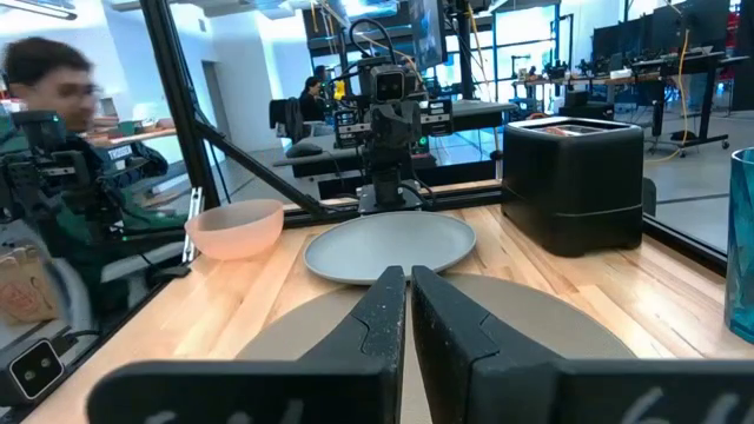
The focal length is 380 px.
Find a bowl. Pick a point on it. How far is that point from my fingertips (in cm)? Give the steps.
Where the fingertips would meet: at (411, 279), depth ≈ 10.9 cm
Bowl: at (233, 230), depth ≈ 61.1 cm
Forward = object depth − fingertip depth = 61.1 − 10.9 = 50.2 cm
Right of the fingertips ≈ -23.6 cm
Down from the fingertips ≈ 0.7 cm
Distance = √(forward² + right² + down²) = √(50.2² + (-23.6)² + 0.7²) = 55.5 cm
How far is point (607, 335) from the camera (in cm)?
36.1
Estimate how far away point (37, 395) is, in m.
0.368
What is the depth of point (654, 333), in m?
0.357
